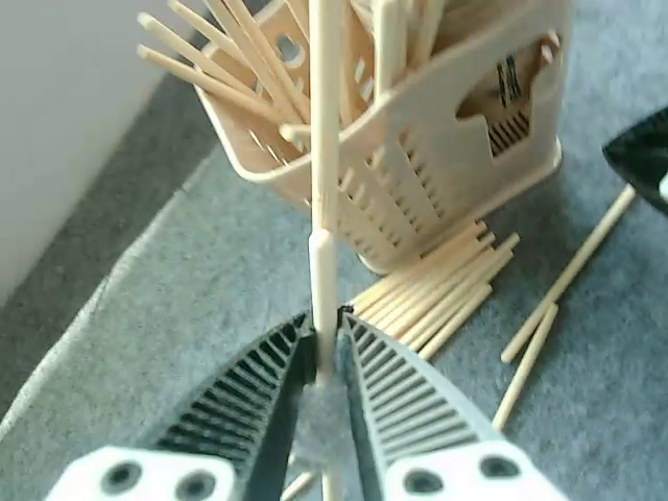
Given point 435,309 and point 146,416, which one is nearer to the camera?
point 435,309

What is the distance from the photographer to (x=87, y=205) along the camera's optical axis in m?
0.454

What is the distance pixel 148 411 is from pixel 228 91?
0.266 m

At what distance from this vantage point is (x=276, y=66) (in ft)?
0.712

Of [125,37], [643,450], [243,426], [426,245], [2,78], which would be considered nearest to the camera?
[243,426]

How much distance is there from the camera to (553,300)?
0.882ft

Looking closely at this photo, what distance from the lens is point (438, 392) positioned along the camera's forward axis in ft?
0.308

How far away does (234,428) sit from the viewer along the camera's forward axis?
8.8 centimetres

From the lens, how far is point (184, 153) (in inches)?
16.57

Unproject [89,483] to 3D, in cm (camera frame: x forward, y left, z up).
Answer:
(7.0, 3.6, -3.5)

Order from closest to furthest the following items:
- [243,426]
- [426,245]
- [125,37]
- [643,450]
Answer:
[243,426] < [643,450] < [426,245] < [125,37]

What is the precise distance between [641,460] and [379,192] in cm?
18.8

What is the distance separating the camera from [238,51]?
20.7 cm

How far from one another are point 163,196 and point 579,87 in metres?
0.333

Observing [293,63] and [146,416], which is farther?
[146,416]

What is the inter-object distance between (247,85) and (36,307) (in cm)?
35.2

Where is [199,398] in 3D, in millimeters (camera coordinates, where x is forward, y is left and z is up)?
(94, 27, -30)

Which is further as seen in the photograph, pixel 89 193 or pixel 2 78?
pixel 89 193

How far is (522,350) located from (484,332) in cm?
2.2

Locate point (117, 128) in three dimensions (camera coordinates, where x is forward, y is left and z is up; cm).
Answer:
(45.2, 20.7, 11.5)

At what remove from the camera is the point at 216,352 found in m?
0.352

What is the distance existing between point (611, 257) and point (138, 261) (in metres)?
0.355

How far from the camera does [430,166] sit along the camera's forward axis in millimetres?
222
